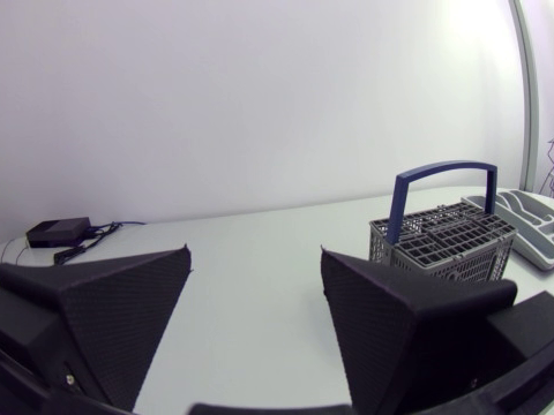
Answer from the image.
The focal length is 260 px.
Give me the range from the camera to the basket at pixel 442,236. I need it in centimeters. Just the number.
31
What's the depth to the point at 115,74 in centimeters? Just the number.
62
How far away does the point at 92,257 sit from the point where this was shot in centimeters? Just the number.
56
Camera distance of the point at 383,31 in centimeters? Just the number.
69
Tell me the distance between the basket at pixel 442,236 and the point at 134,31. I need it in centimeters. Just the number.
93
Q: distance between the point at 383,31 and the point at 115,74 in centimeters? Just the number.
89
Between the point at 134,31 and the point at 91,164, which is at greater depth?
point at 91,164
